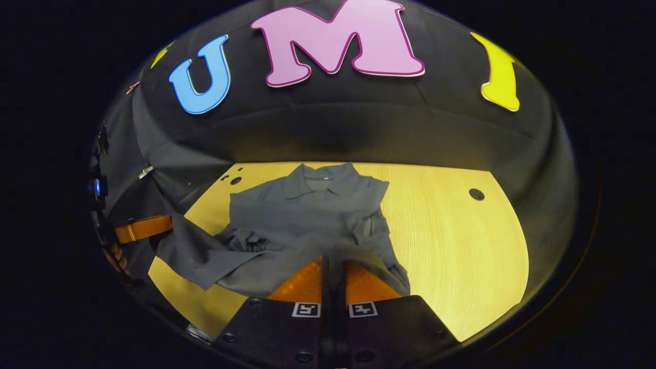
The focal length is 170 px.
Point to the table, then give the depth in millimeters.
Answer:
(461, 241), 245 millimeters

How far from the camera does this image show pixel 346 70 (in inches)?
10.32

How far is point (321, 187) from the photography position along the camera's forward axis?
46.1 centimetres

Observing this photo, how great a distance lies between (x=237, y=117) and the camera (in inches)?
16.53

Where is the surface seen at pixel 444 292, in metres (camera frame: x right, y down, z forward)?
(0.200, 0.205, 0.173)

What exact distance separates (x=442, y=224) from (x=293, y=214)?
35.0 centimetres

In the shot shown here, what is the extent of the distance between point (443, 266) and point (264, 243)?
1.201 ft

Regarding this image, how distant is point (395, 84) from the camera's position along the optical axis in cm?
26.7

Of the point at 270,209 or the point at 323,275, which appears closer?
the point at 323,275

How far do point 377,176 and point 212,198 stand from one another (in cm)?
61.0

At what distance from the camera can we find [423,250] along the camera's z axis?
0.261 metres

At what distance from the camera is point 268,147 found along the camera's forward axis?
1.818 ft

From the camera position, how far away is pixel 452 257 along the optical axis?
0.225 m

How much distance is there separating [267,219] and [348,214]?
198 millimetres

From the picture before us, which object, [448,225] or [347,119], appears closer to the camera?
[448,225]

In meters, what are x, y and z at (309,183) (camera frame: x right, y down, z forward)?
(-0.059, -0.017, 0.483)

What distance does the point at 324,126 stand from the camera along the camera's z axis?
422 millimetres

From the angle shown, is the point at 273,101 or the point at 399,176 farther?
the point at 399,176
